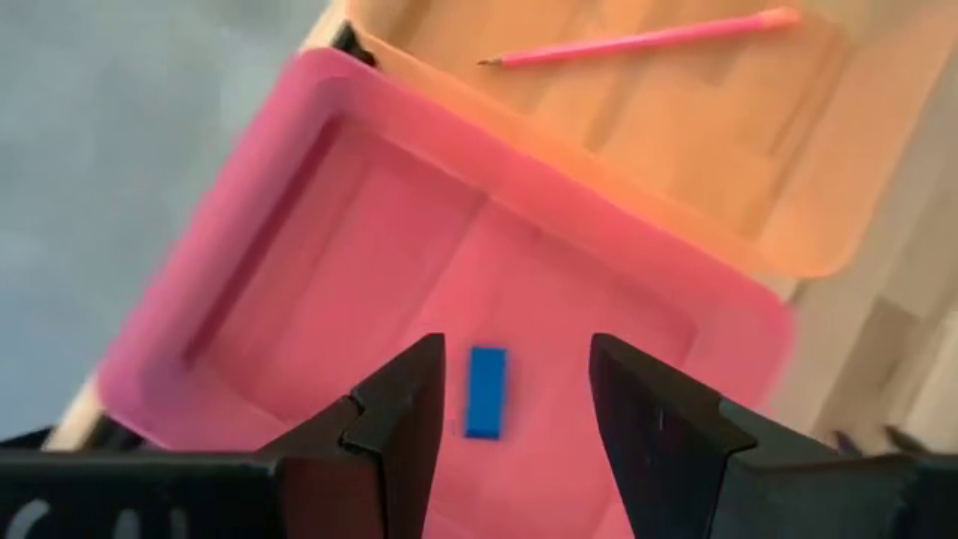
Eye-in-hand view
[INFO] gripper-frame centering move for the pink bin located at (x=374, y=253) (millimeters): left 72, down 28
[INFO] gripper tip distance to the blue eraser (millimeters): 156
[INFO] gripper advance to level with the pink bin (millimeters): 166
